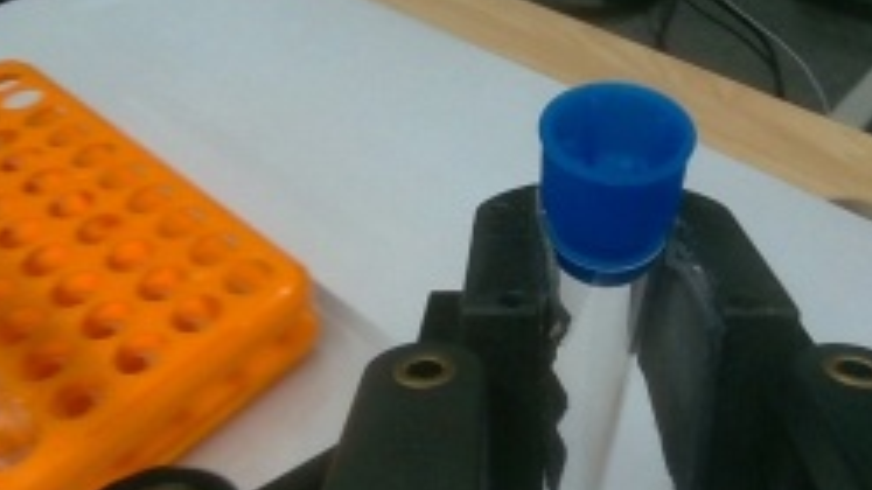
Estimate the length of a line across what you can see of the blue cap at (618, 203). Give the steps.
Real size ≈ 2.1 cm
Endpoints: (618, 82), (618, 281)
Size in the image = 281 − 82 = 199 px
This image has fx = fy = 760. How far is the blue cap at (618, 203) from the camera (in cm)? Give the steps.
Depth = focal length × real size ÷ size in the image = 760 × 2.1 ÷ 199 = 8.0 cm
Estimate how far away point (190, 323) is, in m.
0.277
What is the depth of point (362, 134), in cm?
42.4
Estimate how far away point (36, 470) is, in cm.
22.6
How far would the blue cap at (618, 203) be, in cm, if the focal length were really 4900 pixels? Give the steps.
Depth = focal length × real size ÷ size in the image = 4900 × 2.1 ÷ 199 = 51.7 cm
